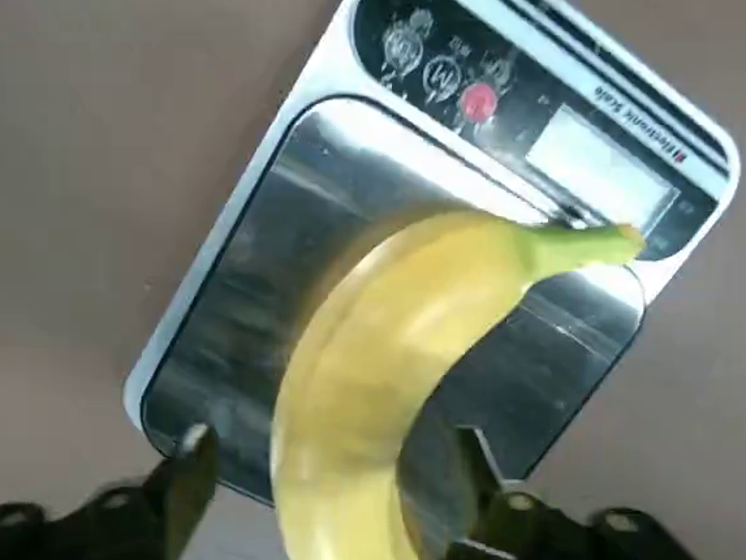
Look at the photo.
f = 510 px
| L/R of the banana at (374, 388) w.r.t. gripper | right |
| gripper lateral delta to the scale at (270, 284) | left 2.4 cm |
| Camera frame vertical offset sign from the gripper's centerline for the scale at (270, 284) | up |
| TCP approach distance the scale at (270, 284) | 2.5 cm |
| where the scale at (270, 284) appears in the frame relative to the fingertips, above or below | above |
